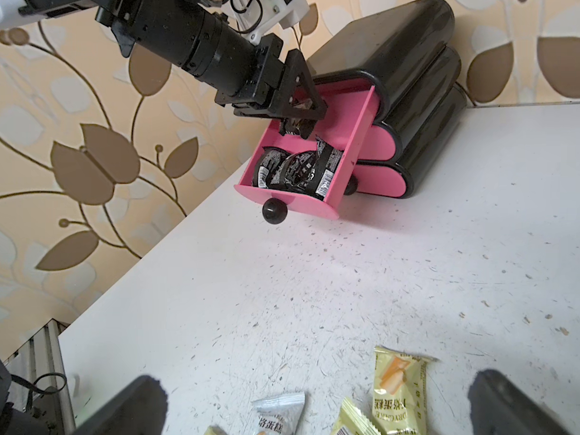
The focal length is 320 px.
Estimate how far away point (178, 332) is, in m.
0.468
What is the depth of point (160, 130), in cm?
72.2
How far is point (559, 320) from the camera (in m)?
0.268
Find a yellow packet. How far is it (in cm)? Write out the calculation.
Pixel: (399, 377)
Edges: (373, 397), (426, 395)
Size in the image = √((426 - 373)² + (397 - 395)²) = 53 px
Physical size ≈ 4.3 cm
Distance from the camera = focal length · physical size / size in the image = 320 · 4.3 / 53 = 26.0 cm
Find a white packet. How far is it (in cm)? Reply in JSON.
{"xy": [280, 411], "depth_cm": 31.4}
